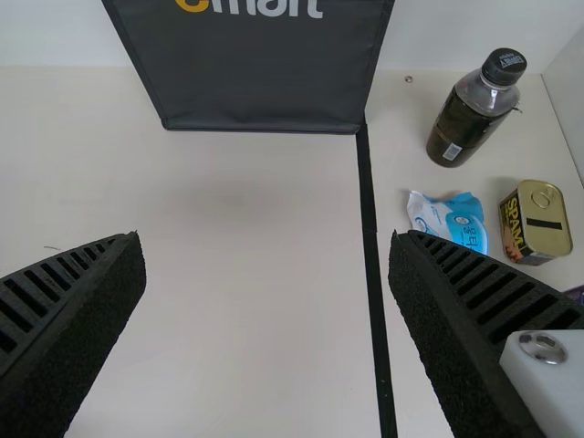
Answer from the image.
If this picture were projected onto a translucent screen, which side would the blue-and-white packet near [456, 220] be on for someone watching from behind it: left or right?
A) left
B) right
A)
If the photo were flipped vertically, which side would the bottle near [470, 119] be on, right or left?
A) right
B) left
A)
